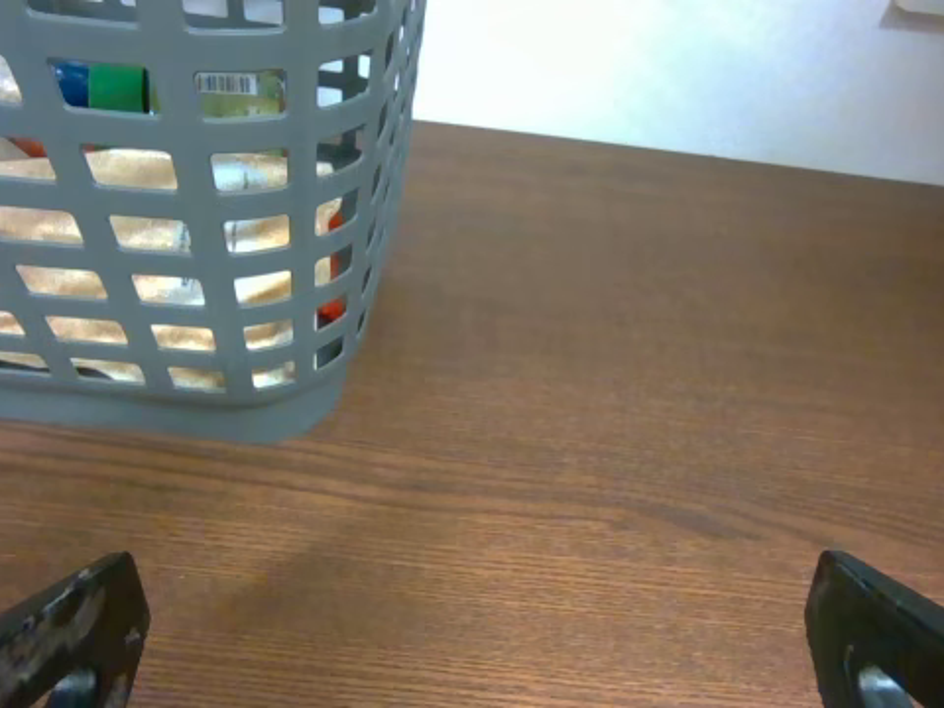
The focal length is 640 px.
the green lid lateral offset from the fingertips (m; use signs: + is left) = 0.18
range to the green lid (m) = 0.31
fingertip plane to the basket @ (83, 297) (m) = 0.14
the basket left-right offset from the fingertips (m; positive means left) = 0.14
